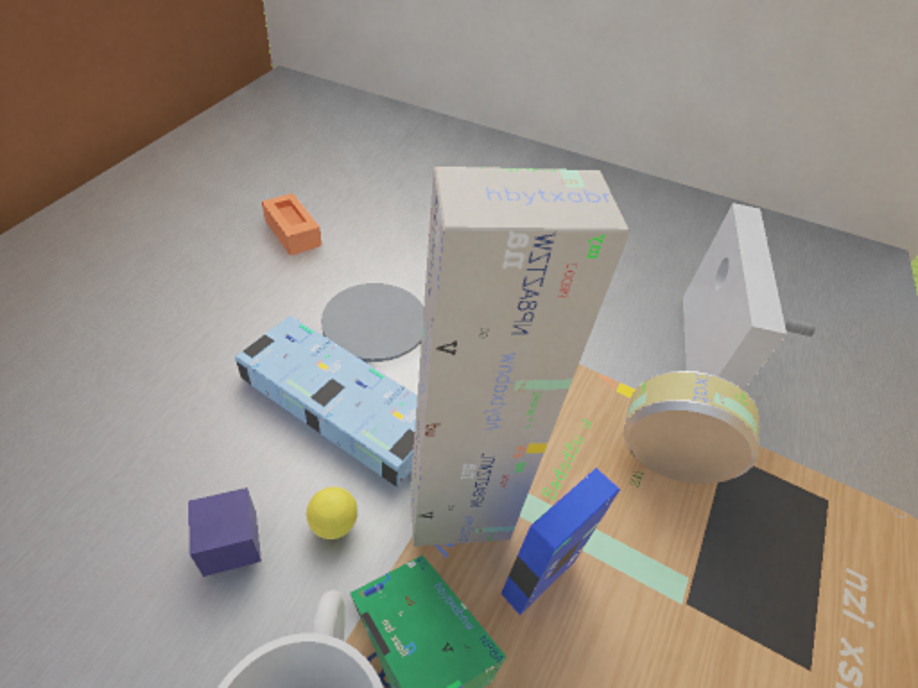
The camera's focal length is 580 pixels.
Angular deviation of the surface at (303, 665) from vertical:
2°
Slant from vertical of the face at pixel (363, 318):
90°
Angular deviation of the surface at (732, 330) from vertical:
0°
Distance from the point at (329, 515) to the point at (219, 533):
61 mm
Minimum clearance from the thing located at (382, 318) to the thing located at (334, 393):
11 mm
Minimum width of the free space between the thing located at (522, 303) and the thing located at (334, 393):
10 mm
